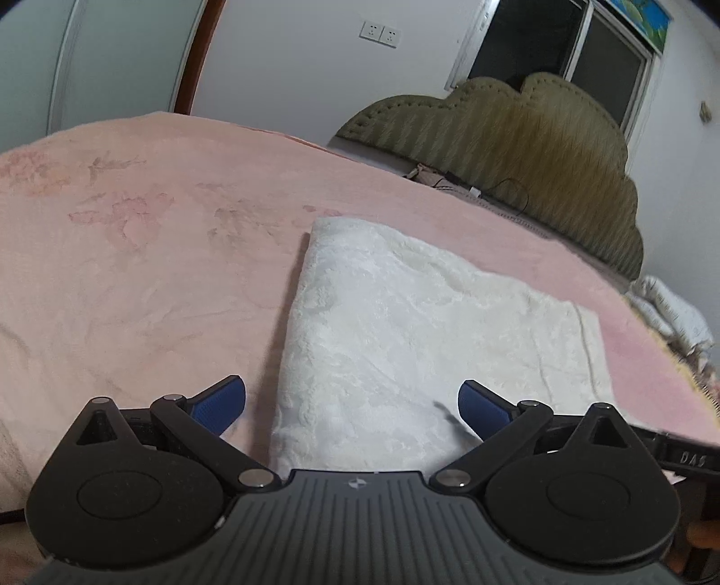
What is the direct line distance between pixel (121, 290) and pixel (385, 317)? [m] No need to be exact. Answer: about 0.15 m
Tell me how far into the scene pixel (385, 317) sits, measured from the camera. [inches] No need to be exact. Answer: about 7 in
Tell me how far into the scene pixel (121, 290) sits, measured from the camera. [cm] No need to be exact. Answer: about 15 cm
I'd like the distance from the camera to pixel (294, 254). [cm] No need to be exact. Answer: about 25 cm
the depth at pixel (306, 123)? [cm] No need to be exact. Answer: about 131 cm
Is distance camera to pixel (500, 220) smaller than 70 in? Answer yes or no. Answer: yes
